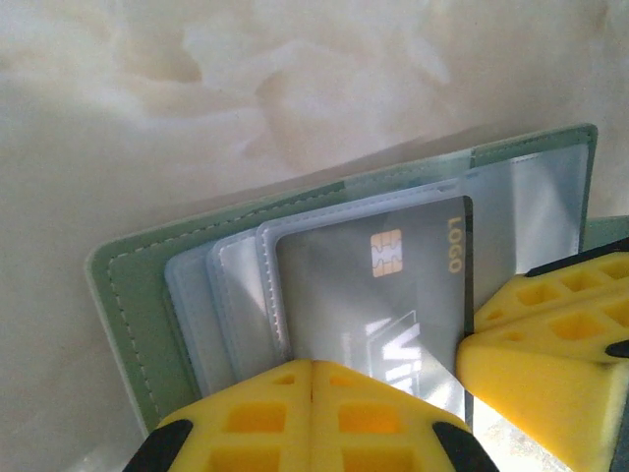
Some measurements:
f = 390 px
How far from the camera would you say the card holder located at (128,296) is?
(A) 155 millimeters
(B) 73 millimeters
B
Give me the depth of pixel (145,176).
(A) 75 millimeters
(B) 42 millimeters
A
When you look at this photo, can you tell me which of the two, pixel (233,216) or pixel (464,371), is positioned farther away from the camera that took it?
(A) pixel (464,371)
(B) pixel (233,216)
A
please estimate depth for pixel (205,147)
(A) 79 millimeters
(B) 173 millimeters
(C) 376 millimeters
A
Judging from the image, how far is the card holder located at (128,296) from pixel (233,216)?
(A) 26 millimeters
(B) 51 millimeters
A
